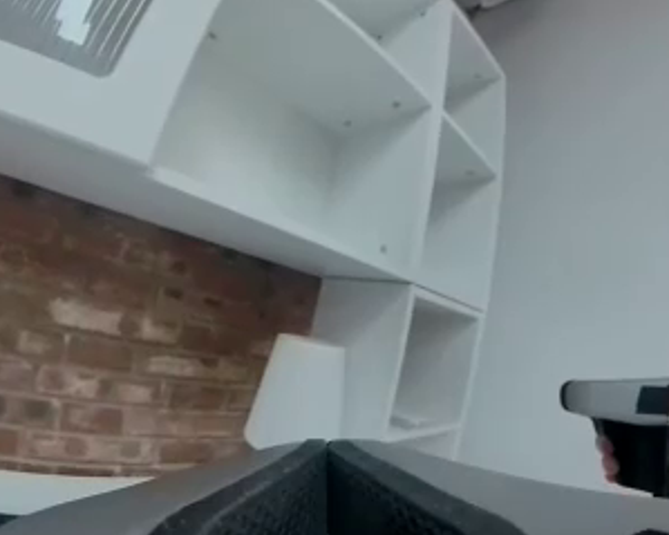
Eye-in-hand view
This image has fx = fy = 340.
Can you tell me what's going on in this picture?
A tilted view looks up past dark gripper jaws at white open shelving, a brick wall and a white lampshade-like object, with part of a hand holding a device at the right.
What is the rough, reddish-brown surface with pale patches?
A brick wall
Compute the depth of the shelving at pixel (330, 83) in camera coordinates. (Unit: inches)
about 22.7 inches
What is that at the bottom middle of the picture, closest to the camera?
Dark gripper jaws
